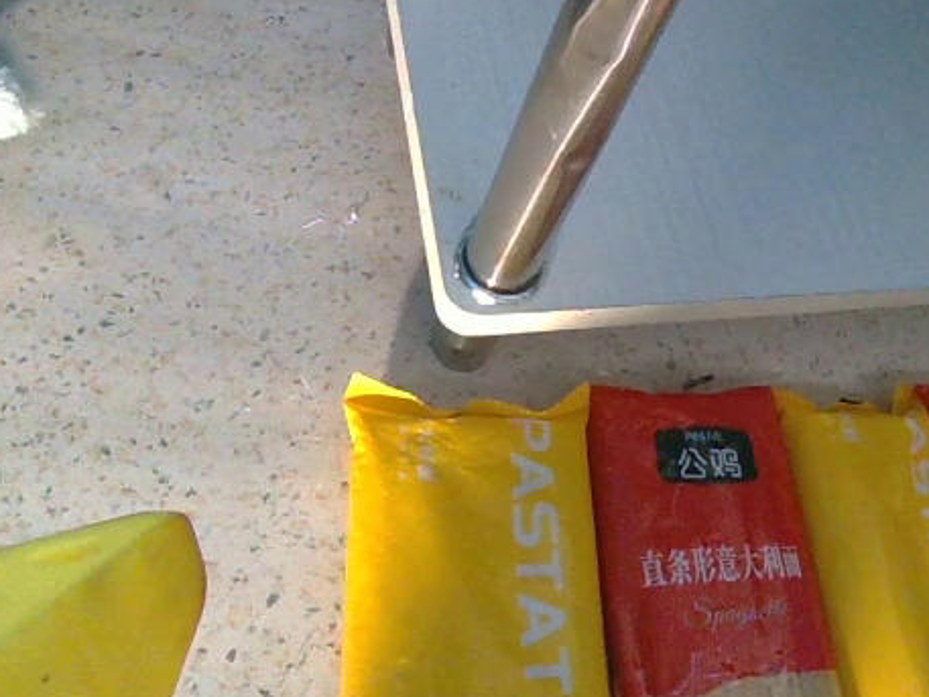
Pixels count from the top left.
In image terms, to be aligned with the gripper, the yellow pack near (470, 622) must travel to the right.
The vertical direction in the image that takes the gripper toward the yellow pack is down.
